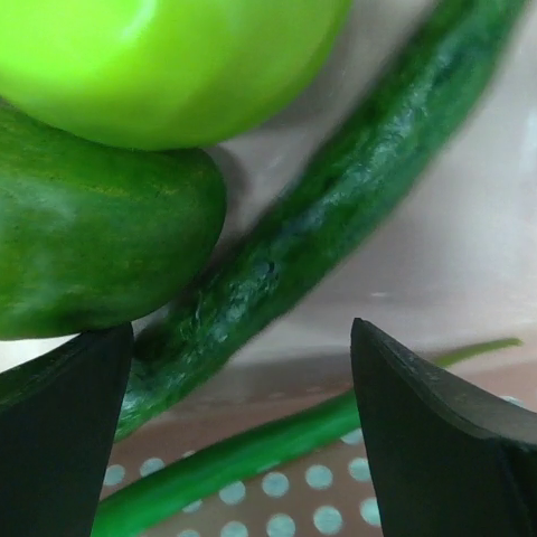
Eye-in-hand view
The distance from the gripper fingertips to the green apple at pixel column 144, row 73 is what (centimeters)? 8.4
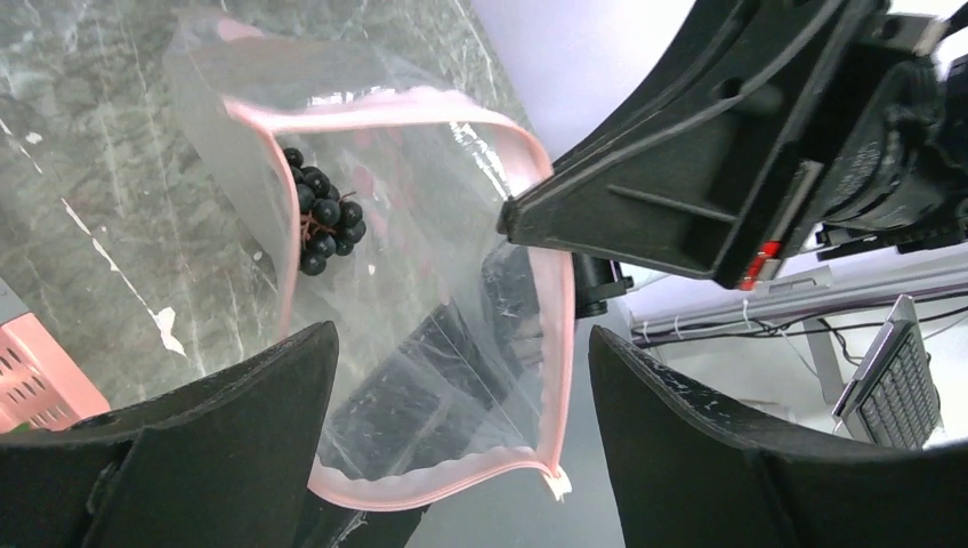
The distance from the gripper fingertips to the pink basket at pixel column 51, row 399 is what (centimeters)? 19.3
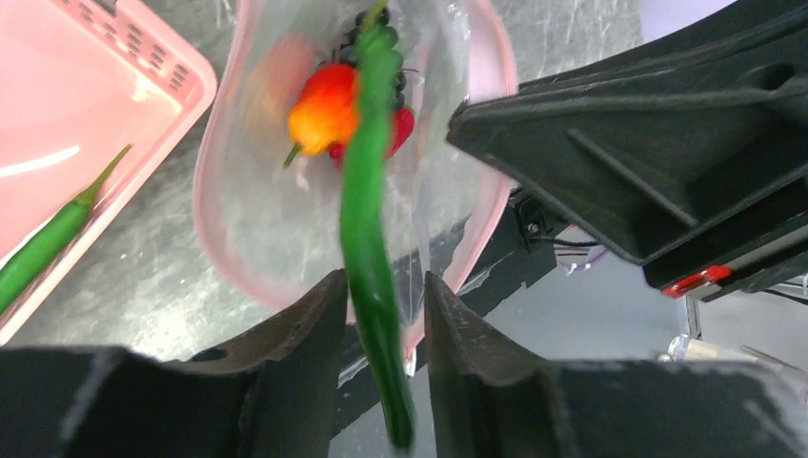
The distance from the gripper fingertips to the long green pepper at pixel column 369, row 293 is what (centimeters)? 1.2
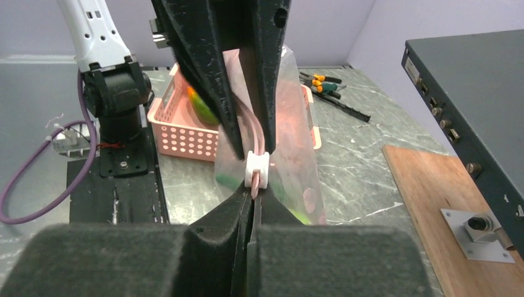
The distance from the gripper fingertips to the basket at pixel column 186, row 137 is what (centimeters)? 33.1
